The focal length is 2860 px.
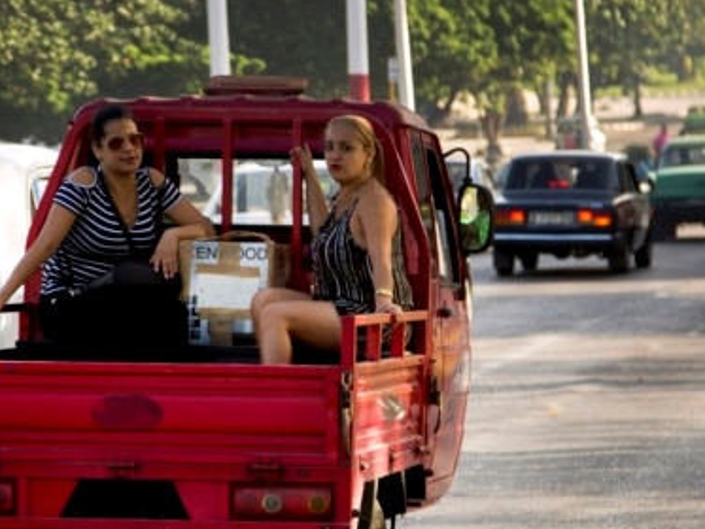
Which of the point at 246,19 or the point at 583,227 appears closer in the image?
the point at 583,227

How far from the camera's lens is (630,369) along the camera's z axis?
20502 millimetres

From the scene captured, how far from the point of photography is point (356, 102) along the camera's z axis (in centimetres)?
1003

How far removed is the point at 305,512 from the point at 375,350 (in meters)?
0.81

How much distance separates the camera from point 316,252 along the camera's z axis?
9.47m

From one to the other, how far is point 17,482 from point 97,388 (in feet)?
1.21

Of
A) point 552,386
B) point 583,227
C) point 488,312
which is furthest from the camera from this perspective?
point 583,227

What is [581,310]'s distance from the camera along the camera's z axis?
2728 centimetres

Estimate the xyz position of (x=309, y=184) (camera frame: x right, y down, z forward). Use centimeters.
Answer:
(-15, -27, 971)

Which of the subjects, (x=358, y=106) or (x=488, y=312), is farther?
(x=488, y=312)

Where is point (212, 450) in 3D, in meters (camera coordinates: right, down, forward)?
(-0.40, 0.54, 8.27)

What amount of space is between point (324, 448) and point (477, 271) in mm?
27336

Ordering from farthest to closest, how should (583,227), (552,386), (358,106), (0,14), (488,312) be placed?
(0,14), (583,227), (488,312), (552,386), (358,106)

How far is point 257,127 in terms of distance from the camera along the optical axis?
406 inches

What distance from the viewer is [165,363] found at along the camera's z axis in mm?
8428

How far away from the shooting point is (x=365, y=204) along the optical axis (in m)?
9.34

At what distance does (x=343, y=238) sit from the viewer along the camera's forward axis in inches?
370

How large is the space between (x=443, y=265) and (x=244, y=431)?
250 centimetres

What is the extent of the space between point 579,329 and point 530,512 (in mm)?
12082

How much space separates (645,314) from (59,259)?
55.5 feet

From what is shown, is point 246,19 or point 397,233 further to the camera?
point 246,19

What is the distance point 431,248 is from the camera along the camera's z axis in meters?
10.1

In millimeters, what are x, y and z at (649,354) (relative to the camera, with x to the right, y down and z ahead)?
(2273, 688, 21859)
